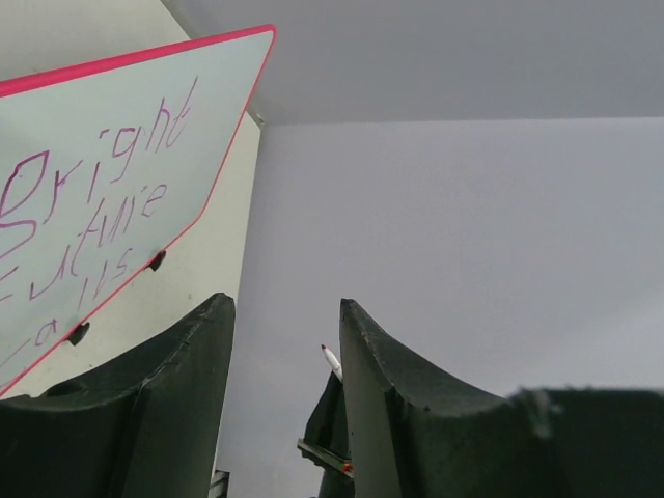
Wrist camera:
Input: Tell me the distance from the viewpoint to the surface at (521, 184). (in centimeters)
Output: 86.3 centimeters
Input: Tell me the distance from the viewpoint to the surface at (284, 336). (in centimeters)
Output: 89.3 centimeters
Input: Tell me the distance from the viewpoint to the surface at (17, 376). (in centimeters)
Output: 37.8 centimeters
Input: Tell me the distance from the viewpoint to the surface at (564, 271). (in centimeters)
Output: 81.3 centimeters
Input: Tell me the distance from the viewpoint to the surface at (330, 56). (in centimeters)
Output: 75.5 centimeters
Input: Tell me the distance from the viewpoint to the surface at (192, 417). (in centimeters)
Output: 9.5 centimeters
